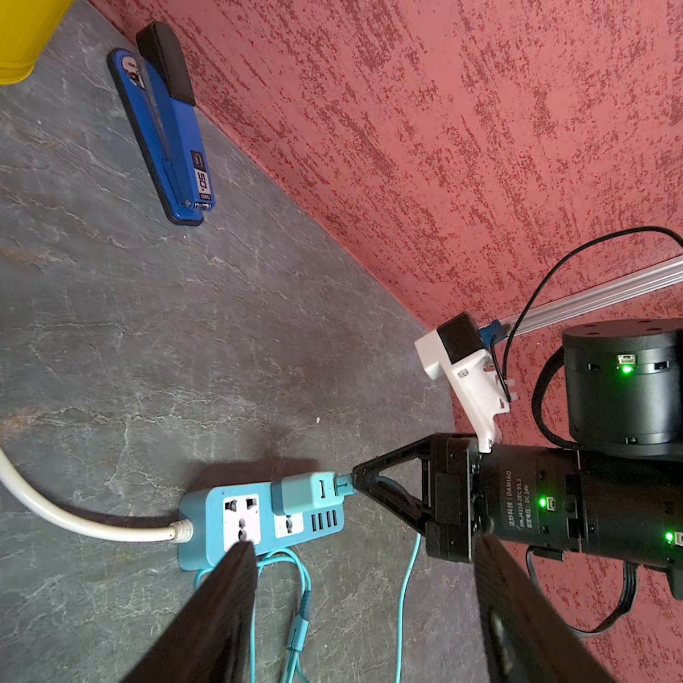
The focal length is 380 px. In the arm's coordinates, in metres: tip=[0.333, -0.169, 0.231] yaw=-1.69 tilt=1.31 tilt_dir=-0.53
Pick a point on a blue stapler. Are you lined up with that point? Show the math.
Blue stapler: pixel (151, 77)
Spot straight below the gripper: (2, 596)
Error right in the image ~ -0.070 m, ignoring height (the point only appears right of the landing spot because of the viewpoint)
Error up in the image ~ 0.350 m
Image right, in the arm's axes = (cos(yaw), sin(yaw)) = (cos(-1.69), sin(-1.69)) = (-0.119, -0.993)
Image up, in the arm's axes = (-sin(yaw), cos(yaw)) = (0.993, -0.119)
Move = error right * image right + error up * image up = -0.070 * (-0.119, -0.993) + 0.350 * (0.993, -0.119) = (0.356, 0.028) m
New position = tip + move = (0.333, -0.169) + (0.356, 0.028) = (0.689, -0.141) m
Distance to move = sqrt(0.356**2 + 0.028**2) = 0.357 m
Lined up (within 0.02 m)? 0.357 >= 0.02, so no
